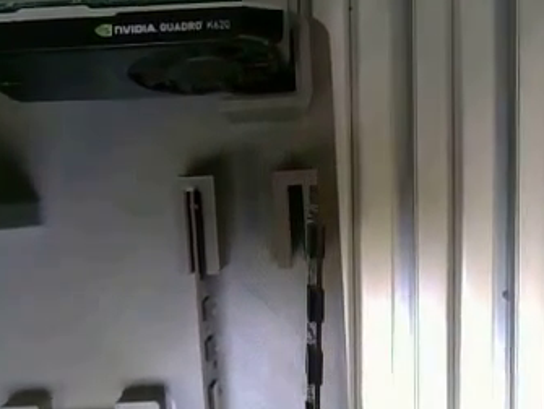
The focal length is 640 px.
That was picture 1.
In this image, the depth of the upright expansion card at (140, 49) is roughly 0.176 meters.
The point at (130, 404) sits 0.239 meters from the camera.
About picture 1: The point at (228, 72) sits 0.204 meters from the camera.
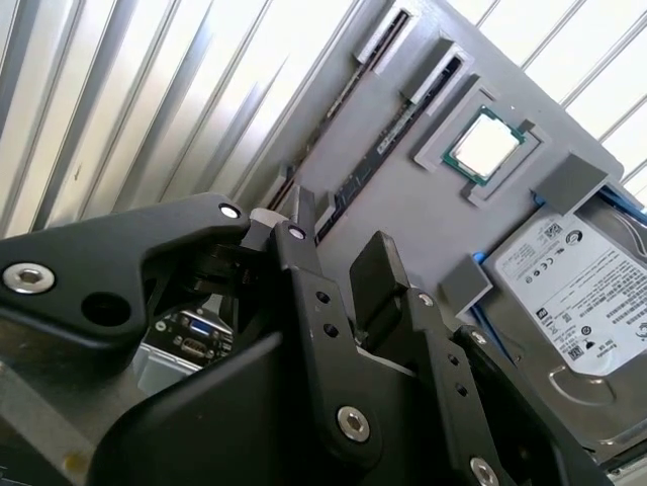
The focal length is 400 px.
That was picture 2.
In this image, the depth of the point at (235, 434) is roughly 0.059 meters.
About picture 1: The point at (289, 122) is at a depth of 0.246 meters.
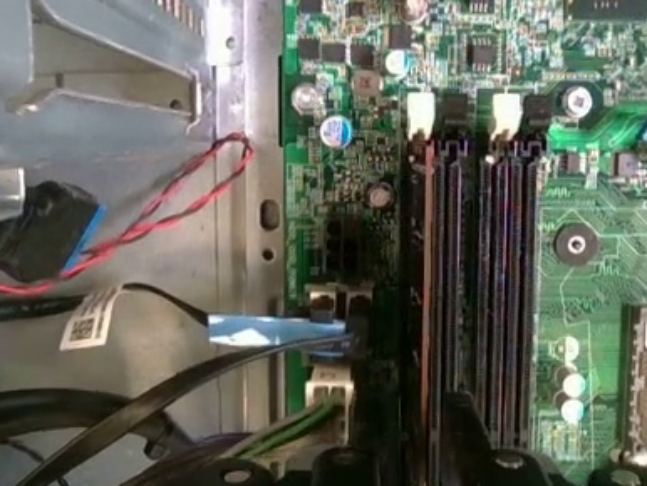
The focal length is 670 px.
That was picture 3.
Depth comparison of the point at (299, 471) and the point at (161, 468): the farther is the point at (161, 468).
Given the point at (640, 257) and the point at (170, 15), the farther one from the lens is the point at (640, 257).
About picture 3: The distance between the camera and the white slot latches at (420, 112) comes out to 0.157 meters.
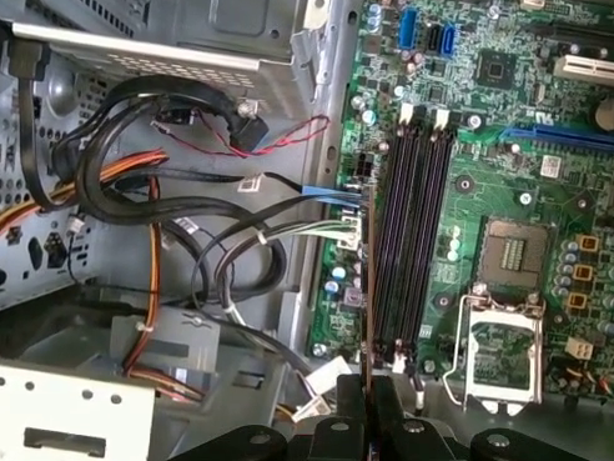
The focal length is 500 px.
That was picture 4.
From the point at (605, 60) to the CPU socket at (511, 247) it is 0.124 meters.
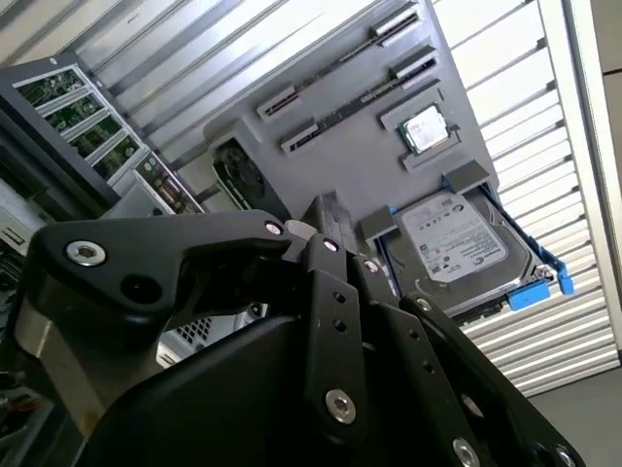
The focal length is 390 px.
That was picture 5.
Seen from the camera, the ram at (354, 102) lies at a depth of 0.328 meters.
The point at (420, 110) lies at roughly 0.329 meters from the camera.
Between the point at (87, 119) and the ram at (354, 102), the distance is 0.211 meters.
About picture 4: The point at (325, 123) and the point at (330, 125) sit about 0.004 meters from each other.
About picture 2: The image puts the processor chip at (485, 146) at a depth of 0.240 meters.
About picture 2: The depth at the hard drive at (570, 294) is 0.223 meters.
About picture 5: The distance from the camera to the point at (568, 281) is 0.246 meters.
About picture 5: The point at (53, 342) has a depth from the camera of 0.066 meters.
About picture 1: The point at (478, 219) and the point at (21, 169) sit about 0.178 meters from each other.
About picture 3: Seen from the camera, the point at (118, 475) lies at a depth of 0.203 meters.
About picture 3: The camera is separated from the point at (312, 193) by 0.178 meters.
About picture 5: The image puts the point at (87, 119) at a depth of 0.288 meters.
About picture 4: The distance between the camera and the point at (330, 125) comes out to 0.310 meters.
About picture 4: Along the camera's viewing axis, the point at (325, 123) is 0.310 meters out.
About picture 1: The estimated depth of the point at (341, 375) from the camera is 0.251 meters.
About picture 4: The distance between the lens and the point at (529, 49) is 0.293 meters.
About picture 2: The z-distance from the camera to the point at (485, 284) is 0.264 meters.
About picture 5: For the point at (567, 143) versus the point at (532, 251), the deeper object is the point at (567, 143).
